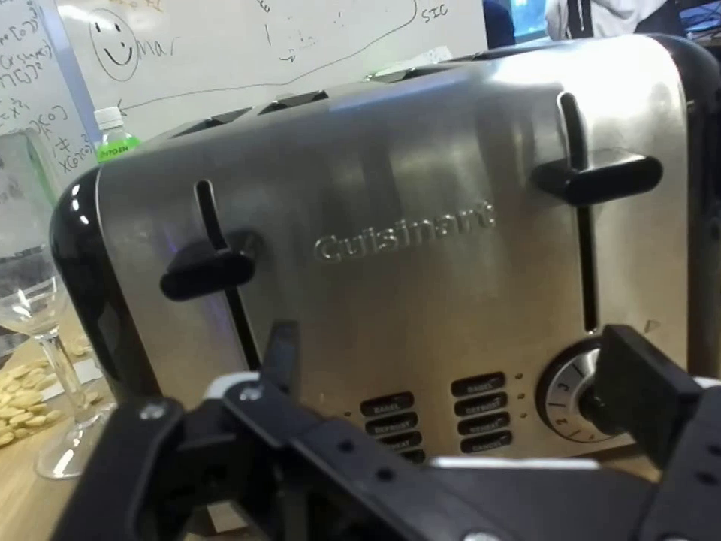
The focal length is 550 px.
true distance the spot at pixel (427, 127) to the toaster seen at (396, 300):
7cm
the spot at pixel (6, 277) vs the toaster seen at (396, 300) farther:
The spot at pixel (6, 277)
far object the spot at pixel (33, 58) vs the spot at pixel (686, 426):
The spot at pixel (33, 58)
